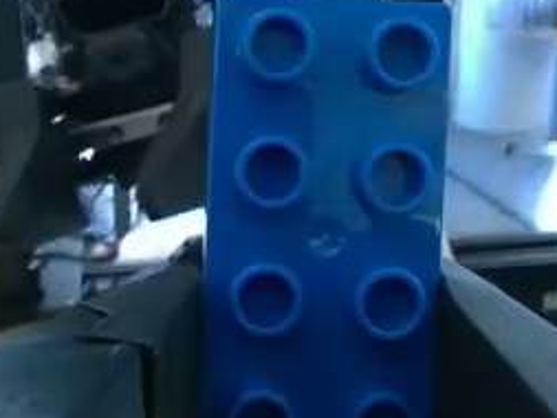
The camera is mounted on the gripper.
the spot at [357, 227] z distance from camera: 9 cm
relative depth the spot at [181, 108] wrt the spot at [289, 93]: 13 cm
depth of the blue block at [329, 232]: 9 cm
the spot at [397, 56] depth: 9 cm
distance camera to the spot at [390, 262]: 9 cm
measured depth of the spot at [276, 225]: 9 cm
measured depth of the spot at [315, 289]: 9 cm
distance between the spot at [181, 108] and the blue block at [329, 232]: 13 cm
